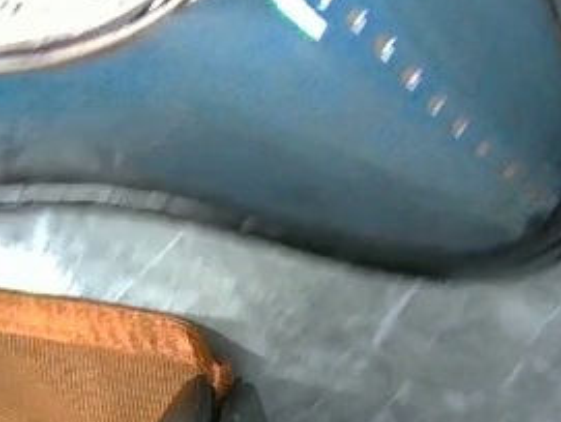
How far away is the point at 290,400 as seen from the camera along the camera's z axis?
0.149m

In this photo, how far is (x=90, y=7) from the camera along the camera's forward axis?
0.418 feet

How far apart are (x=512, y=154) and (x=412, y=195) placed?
0.014 meters

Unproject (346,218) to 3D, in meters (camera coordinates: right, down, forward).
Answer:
(0.009, 0.001, 0.108)

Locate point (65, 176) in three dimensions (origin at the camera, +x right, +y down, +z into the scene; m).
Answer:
(-0.029, -0.004, 0.108)

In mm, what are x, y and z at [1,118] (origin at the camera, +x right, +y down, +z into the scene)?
(-42, -14, 123)

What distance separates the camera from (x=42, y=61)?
128 millimetres

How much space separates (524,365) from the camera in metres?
0.146

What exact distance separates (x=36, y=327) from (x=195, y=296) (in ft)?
0.099

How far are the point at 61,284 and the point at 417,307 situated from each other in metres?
0.064

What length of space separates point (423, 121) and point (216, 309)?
0.052m

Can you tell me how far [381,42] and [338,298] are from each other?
1.81 inches

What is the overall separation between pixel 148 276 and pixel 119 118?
0.113 feet

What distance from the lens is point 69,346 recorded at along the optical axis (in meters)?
0.147

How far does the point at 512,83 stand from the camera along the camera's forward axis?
0.115 meters

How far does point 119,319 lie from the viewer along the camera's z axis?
0.146 meters

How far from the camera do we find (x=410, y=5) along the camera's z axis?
4.86 inches

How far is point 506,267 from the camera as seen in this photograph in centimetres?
10.5
